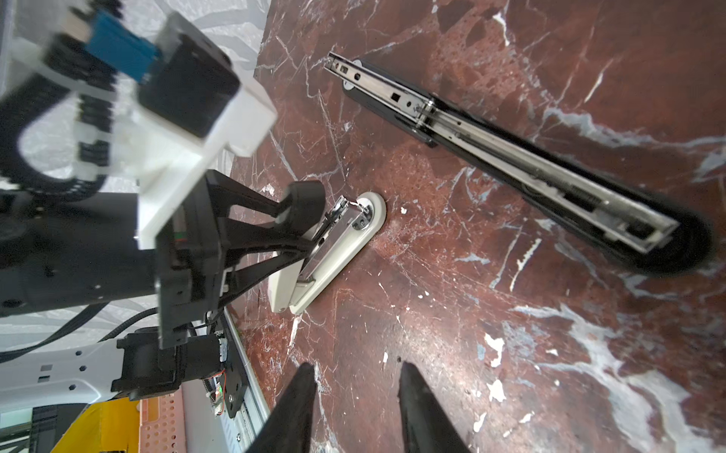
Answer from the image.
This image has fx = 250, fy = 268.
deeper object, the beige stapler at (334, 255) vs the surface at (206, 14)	surface at (206, 14)
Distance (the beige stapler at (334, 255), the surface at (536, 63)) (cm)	19.7
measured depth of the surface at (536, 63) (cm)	15.3
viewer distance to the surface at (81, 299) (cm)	12.7
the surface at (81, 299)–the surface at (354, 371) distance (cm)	19.3
